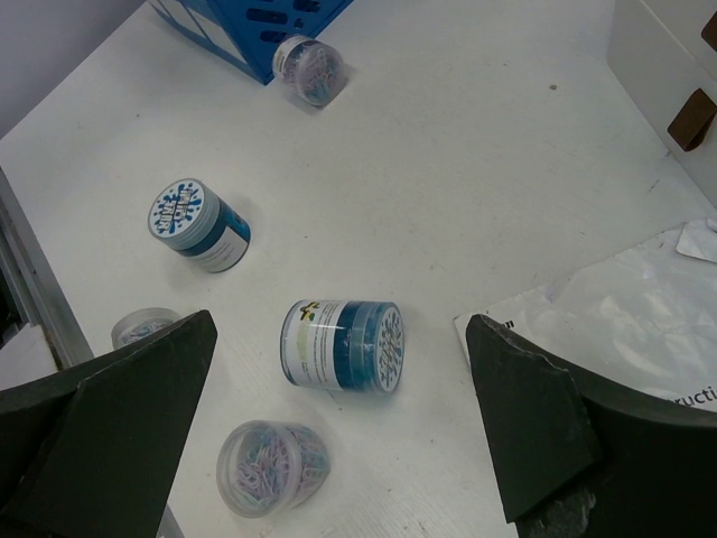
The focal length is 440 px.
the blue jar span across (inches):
2.4
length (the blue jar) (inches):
3.5
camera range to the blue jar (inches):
11.1
